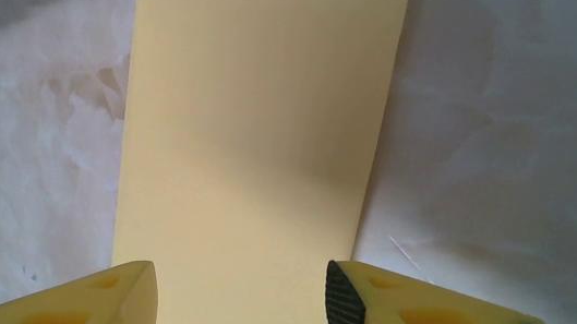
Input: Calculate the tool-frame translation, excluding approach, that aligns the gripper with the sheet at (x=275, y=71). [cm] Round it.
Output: right: 1 cm; up: 3 cm
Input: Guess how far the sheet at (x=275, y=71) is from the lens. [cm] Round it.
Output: 13 cm
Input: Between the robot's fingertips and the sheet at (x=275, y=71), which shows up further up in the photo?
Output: the sheet at (x=275, y=71)
